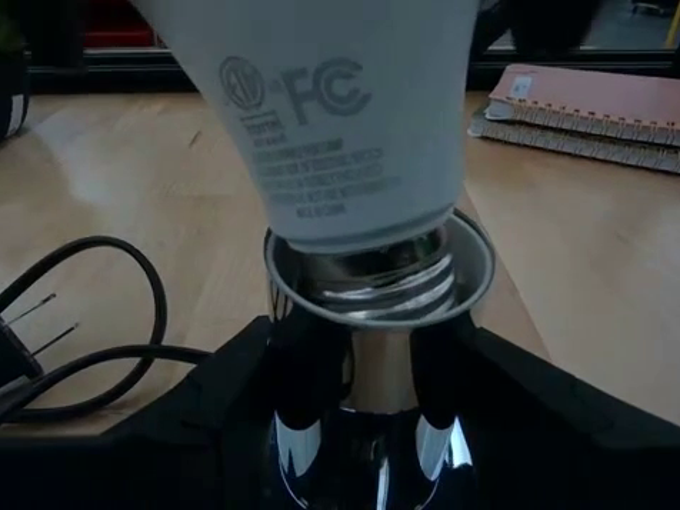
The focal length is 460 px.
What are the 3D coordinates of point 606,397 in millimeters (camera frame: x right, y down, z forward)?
(39, 21, 69)

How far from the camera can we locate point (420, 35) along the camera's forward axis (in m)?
0.06

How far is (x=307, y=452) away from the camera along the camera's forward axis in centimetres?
9.6

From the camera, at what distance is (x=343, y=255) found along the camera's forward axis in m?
0.08

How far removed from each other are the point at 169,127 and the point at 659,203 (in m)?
0.31

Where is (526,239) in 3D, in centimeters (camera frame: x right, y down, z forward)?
(8.8, -0.7, 22.3)

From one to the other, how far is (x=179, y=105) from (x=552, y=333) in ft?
1.05

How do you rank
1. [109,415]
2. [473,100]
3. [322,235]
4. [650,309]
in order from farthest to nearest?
[473,100] > [650,309] > [109,415] > [322,235]

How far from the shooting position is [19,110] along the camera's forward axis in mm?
312

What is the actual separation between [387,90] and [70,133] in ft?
1.08

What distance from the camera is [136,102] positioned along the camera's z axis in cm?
37.2

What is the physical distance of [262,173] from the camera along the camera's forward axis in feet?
0.25

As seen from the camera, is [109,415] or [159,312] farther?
[159,312]

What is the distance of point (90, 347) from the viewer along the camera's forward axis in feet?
0.53

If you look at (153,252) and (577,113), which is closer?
(153,252)

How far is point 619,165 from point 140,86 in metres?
0.36

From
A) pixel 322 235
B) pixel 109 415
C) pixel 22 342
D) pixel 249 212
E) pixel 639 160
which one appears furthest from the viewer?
pixel 639 160

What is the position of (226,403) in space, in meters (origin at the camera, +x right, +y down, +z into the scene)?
(-0.016, 0.021, 0.066)

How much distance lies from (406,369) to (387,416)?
0.038ft

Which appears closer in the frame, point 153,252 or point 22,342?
point 22,342

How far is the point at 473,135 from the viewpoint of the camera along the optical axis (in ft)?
1.05

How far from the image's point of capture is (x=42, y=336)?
16.5 cm

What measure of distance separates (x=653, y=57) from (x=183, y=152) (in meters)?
0.42
